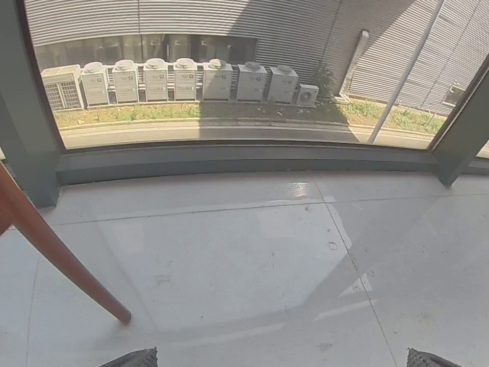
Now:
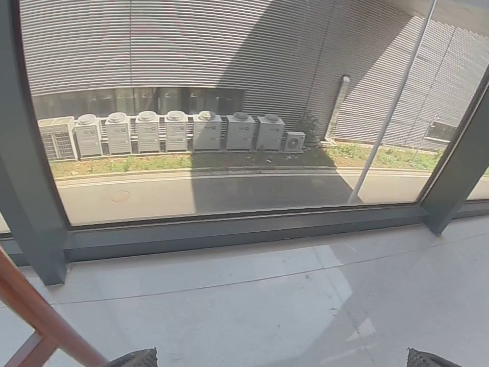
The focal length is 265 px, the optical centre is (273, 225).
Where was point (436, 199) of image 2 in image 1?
[446, 151]
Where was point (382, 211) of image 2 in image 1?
[392, 153]
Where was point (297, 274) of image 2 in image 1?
[296, 206]
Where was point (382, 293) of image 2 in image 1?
[385, 234]
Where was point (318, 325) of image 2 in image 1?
[314, 257]
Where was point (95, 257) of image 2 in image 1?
[88, 180]
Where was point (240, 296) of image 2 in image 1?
[234, 222]
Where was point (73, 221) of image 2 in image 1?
[68, 145]
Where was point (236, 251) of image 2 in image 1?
[234, 178]
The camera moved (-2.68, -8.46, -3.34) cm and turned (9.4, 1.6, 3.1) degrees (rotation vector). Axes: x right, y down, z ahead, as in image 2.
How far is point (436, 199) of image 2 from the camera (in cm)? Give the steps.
Same point in image 1: (446, 151)
Lens distortion: too large to triangulate
Depth by eye ≈ 109.7 cm
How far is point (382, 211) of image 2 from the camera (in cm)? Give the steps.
Same point in image 1: (392, 153)
Lens distortion: too large to triangulate
Depth by eye ≈ 106.3 cm
